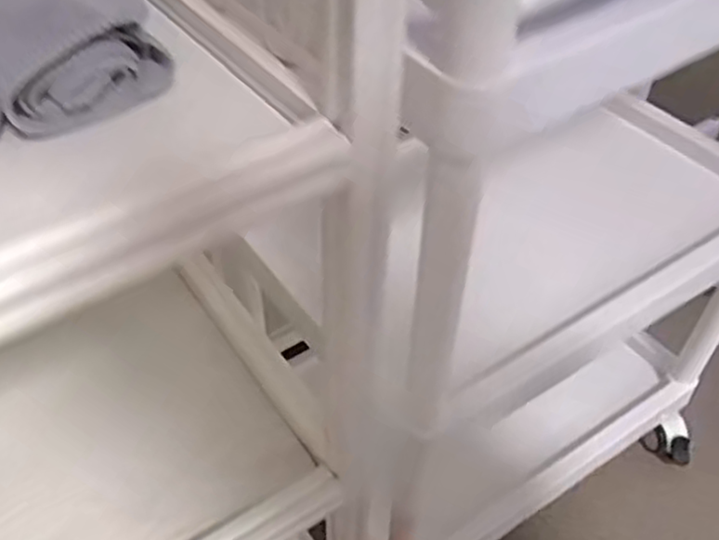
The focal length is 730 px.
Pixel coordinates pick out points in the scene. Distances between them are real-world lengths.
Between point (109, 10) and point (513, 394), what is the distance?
421 mm

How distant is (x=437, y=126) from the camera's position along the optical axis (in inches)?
14.02

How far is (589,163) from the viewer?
799 millimetres

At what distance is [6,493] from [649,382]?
0.752 meters

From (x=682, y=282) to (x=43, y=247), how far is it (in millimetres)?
570

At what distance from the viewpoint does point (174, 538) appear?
1.642 ft

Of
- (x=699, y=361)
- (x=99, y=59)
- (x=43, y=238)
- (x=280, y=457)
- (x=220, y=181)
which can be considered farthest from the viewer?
(x=699, y=361)

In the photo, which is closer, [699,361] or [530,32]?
[530,32]

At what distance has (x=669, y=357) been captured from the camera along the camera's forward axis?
92.3 centimetres

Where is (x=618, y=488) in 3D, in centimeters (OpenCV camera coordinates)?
(31.5, 26.7, 94.9)

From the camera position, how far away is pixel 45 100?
1.048ft

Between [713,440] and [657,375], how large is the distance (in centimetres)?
12.4

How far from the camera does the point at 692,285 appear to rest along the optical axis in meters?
0.671

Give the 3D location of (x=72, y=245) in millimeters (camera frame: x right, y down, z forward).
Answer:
(-106, -9, 258)

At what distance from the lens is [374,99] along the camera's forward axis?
291 mm

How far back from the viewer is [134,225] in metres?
0.267

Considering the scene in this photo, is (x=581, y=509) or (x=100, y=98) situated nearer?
(x=100, y=98)

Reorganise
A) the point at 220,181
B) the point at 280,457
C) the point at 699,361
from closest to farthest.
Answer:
the point at 220,181 → the point at 280,457 → the point at 699,361

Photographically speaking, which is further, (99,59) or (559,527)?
(559,527)

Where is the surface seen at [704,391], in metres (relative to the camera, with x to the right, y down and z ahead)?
(0.446, 0.157, 1.011)

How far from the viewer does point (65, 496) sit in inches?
19.83

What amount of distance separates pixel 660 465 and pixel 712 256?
396 millimetres

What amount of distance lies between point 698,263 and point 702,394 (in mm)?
408
